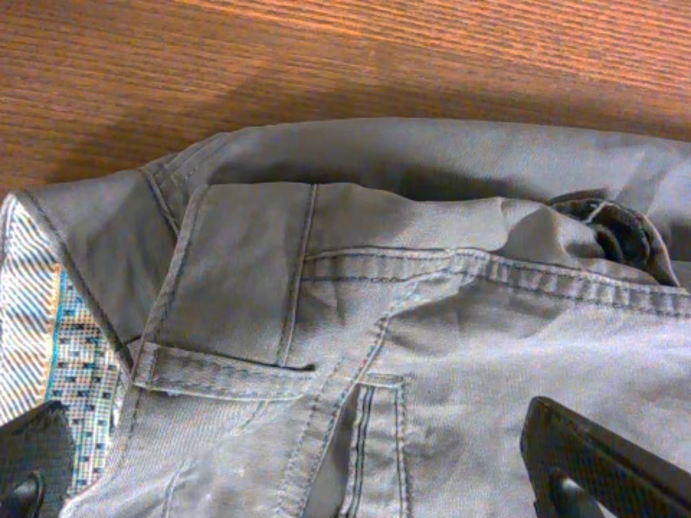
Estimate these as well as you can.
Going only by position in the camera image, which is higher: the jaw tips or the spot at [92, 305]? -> the spot at [92, 305]
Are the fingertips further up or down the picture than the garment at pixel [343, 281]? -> down
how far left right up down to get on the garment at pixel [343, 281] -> 1.4 cm to the right and 0.3 cm up
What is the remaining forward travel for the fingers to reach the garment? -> 5.6 cm
